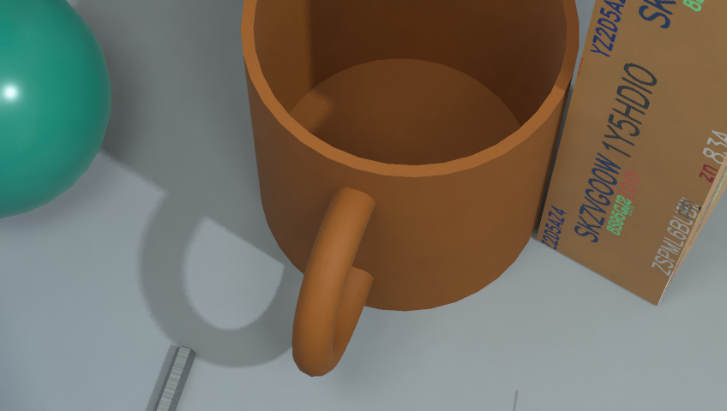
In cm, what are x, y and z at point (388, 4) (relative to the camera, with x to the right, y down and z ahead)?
(0.7, -5.5, 45.0)

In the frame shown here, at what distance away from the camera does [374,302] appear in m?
0.45

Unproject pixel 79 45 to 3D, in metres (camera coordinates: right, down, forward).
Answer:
(-0.074, -0.041, 0.423)

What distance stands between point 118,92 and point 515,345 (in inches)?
5.40

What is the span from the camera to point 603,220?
1.391 feet

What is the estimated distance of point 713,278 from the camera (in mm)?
452

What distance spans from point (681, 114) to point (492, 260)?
3.55 inches

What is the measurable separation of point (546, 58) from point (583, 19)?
0.07 m

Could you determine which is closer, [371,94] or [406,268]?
[406,268]

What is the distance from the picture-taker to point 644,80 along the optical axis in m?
0.36

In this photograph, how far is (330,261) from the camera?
1.229 ft

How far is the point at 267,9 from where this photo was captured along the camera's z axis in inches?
16.03

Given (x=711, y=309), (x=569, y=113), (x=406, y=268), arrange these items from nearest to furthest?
(x=569, y=113) < (x=406, y=268) < (x=711, y=309)

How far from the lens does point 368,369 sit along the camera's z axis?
0.44 meters

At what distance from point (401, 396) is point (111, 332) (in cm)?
8.1

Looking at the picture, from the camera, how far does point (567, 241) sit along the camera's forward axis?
1.463 feet

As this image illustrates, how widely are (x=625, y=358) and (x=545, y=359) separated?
0.071 ft

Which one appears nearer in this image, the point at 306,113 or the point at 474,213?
the point at 474,213

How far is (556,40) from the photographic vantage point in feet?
1.33

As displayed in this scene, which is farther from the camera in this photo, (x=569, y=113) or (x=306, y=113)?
(x=306, y=113)

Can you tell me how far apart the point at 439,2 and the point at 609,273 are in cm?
8.8

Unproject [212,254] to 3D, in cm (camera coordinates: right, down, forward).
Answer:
(-4.2, 1.4, 45.5)

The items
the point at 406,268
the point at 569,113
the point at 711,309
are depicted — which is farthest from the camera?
the point at 711,309
